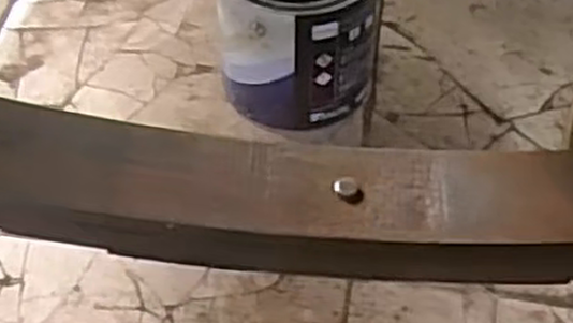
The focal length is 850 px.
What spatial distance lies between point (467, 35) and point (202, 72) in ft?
0.89

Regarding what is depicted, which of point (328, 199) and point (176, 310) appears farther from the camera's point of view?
point (176, 310)

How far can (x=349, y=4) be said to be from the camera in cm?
68.8

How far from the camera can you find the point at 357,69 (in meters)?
0.76

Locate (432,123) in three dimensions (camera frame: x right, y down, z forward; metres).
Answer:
(0.138, -0.035, 0.792)

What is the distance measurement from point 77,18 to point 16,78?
0.09 meters

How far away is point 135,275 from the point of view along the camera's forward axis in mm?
699

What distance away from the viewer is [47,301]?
685mm

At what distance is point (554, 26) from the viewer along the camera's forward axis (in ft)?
2.80

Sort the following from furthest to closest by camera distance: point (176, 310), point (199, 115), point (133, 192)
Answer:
1. point (199, 115)
2. point (176, 310)
3. point (133, 192)

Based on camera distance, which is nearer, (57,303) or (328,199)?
(328,199)

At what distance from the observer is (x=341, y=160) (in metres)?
0.47

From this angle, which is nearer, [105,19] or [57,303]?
[57,303]

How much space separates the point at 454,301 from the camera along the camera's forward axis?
68.7 centimetres

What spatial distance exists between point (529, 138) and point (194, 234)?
442 mm

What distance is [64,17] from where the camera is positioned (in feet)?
2.85

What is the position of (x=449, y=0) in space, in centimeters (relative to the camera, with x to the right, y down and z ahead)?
(17.1, -17.0, 88.2)

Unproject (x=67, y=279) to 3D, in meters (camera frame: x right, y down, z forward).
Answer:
(-0.178, 0.096, 0.694)

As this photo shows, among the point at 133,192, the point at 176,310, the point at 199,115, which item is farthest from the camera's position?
the point at 199,115

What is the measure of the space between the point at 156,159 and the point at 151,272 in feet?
0.88

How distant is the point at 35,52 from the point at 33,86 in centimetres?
4.3

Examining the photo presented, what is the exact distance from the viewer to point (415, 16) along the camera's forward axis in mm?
871

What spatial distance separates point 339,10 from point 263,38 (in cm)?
6.7
